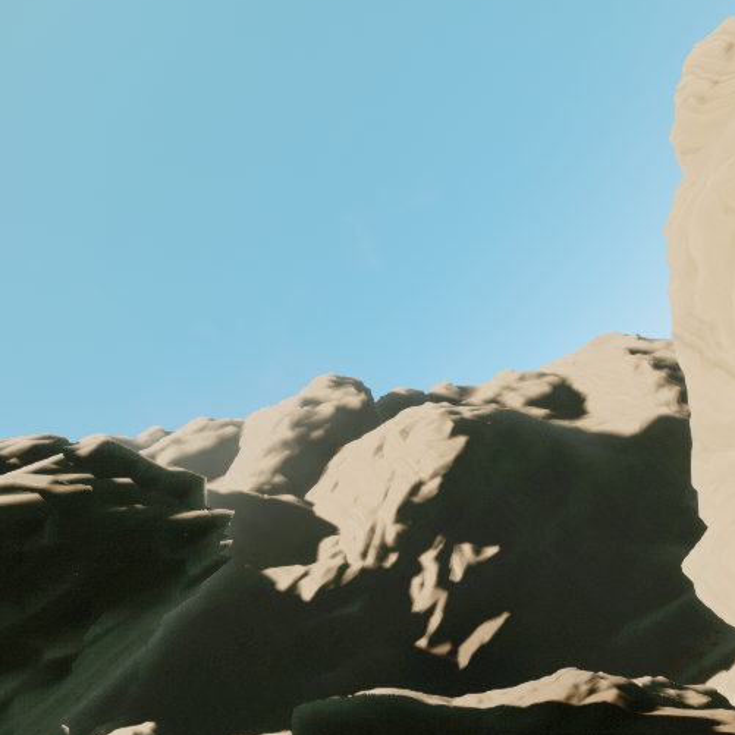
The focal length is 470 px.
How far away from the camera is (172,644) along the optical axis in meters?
43.9

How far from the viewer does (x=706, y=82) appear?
3546 centimetres

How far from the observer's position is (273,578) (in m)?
51.2

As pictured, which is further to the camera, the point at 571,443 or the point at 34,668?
the point at 571,443

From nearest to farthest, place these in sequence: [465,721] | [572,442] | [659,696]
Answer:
[465,721] < [659,696] < [572,442]

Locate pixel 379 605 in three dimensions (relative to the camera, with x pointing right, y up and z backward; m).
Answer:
(1.15, -25.34, -49.43)

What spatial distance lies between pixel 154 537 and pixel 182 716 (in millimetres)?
39010

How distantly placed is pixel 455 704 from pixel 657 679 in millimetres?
9421

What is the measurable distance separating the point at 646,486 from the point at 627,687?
5662cm

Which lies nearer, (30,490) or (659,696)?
(30,490)

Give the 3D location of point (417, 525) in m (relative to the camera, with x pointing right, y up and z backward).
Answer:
(5.43, -17.67, -51.97)

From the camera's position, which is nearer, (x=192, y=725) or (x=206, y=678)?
(x=192, y=725)

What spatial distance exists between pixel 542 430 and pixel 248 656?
4527 cm

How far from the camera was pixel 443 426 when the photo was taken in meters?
60.6

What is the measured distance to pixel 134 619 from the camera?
8.39m

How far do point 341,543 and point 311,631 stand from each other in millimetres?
9795

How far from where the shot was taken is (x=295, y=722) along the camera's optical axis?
52.3ft

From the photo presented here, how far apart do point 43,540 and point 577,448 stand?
64.7 metres

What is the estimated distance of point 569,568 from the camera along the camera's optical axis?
50226 mm

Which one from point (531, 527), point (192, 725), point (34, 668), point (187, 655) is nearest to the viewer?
point (34, 668)

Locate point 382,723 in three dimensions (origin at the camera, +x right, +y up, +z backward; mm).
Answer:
(442, -11424, -14793)

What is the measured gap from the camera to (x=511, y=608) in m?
46.4

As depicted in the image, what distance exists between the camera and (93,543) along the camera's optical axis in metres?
7.85
